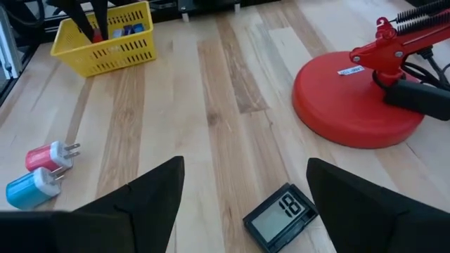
Would a block dropped immediately to the image-right of the pink charger seen at x=49, y=157 crowd the space between the pink charger seen at x=49, y=157 and the grey display seen at x=281, y=218?
[A] yes
[B] no
=> A
If the pink charger seen at x=49, y=157 were packed so it is in the same image column as the grey display seen at x=281, y=218, would that mean pushing it left?
[A] no
[B] yes
=> A
With the camera turning leftward, would whatever is at the centre of the current view leave the shot earlier or later than the blue charger seen at x=31, y=189?
[A] earlier
[B] later
=> A
Measuring distance in pixels from the image's bottom edge, which of the grey display seen at x=281, y=218 or the pink charger seen at x=49, y=157 is closer?
[A] the grey display
[B] the pink charger
=> A
To tow the blue charger seen at x=31, y=189 toward the nearer side edge of the picture, do you pull it left?
[A] no
[B] yes
=> B
